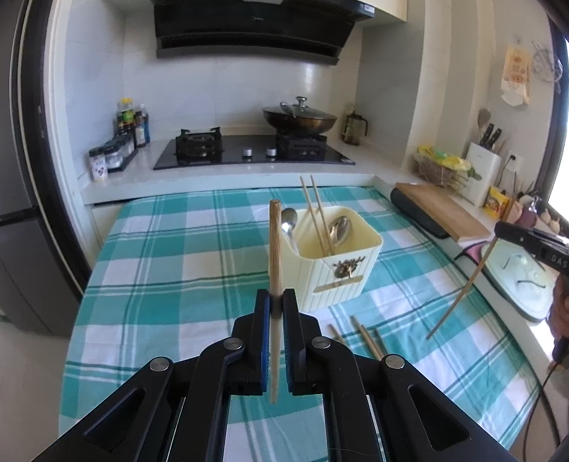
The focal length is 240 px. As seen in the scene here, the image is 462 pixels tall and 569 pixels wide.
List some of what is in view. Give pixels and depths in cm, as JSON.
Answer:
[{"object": "checked tablecloth", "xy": [167, 258], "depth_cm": 44.8}, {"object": "cream utensil holder", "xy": [337, 265], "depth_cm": 33.0}]

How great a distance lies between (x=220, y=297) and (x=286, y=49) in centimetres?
108.1

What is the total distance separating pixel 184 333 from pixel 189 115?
1.06 metres

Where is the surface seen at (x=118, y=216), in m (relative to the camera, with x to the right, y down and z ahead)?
(-0.460, -0.042, 0.547)

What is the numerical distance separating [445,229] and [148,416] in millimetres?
688

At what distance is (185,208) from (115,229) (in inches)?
7.96

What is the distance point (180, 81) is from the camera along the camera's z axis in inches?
35.51

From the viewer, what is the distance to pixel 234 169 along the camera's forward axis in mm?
721

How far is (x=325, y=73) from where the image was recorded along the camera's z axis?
3.527 ft

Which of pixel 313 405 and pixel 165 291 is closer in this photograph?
pixel 313 405

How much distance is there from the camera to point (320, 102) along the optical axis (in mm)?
1167

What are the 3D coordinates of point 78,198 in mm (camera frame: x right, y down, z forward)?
(-628, -105, 523)

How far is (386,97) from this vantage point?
3.120 feet

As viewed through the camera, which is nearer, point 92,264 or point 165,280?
point 165,280

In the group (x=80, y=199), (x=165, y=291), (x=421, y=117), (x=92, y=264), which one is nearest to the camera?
(x=165, y=291)

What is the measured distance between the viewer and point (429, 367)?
0.968 ft

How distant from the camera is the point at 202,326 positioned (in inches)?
13.18

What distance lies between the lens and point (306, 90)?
3.649ft
